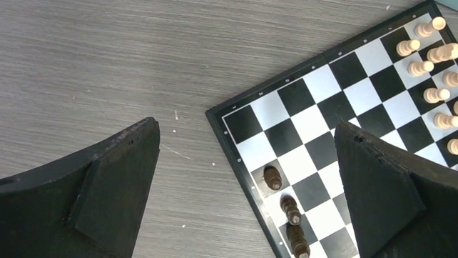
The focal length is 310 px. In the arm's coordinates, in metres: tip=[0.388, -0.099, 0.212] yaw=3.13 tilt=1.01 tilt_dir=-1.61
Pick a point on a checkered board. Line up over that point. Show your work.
Checkered board: pixel (353, 86)
Going straight down, the gripper lands at: (241, 128)
Gap right in the picture ≈ 0.120 m
Gap up in the picture ≈ 0.045 m
Picture right, in the arm's axes = (cos(yaw), sin(yaw)) = (cos(3.13), sin(3.13)) = (-1.000, 0.012)
Picture up, in the arm's axes = (-sin(yaw), cos(yaw)) = (-0.012, -1.000)
Move = gap right * picture right + gap up * picture up = 0.120 * (-1.000, 0.012) + 0.045 * (-0.012, -1.000) = (-0.121, -0.044) m
Goal = tip + move = (0.388, -0.099) + (-0.121, -0.044) = (0.267, -0.143) m
Length of the move = sqrt((-0.121)^2 + (-0.044)^2) = 0.129 m
Lined up before moving (within 0.02 m)? 0.129 >= 0.02, so no
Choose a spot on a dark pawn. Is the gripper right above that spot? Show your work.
Dark pawn: pixel (294, 233)
Going straight down, the gripper lands at: (241, 128)
Gap right in the picture ≈ 0.053 m
Gap up in the picture ≈ -0.102 m
Picture right, in the arm's axes = (cos(yaw), sin(yaw)) = (cos(3.13), sin(3.13)) = (-1.000, 0.012)
Picture up, in the arm's axes = (-sin(yaw), cos(yaw)) = (-0.012, -1.000)
Move = gap right * picture right + gap up * picture up = 0.053 * (-1.000, 0.012) + (-0.102) * (-0.012, -1.000) = (-0.052, 0.103) m
Goal = tip + move = (0.388, -0.099) + (-0.052, 0.103) = (0.336, 0.004) m
Length of the move = sqrt((-0.052)^2 + 0.103^2) = 0.115 m
Lined up (within 0.02 m)? 0.115 >= 0.02, so no
